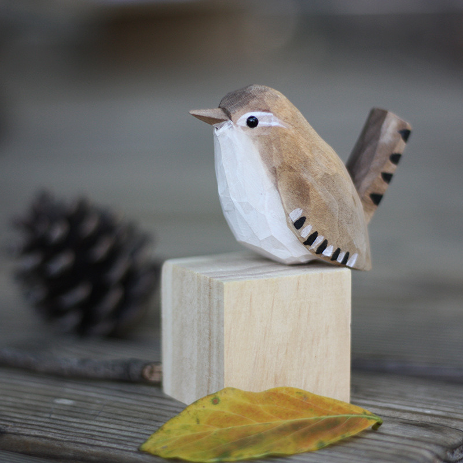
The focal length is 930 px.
Query: Work out how far the bird figurine on block at (299, 179) is from the camera's viewpoint. Report lengths in centimetres. Digits only.
Result: 31.7
Query: What's the as-the-crow-flies distance from the pine cone at (84, 267) to the wooden block at (255, 326) in centimetres? Digits only.
Result: 11.5
Query: What's the range from the camera to pixel (3, 383) in centimetres? Digits only.
Result: 34.0
Query: Could you estimate how far the wooden block at (255, 326) is from the camera in centimetres? Digits only.
Result: 31.0
Query: Pixel (3, 383) to the bird figurine on block at (299, 179), how far in centimetres? Digits only.
Result: 13.1
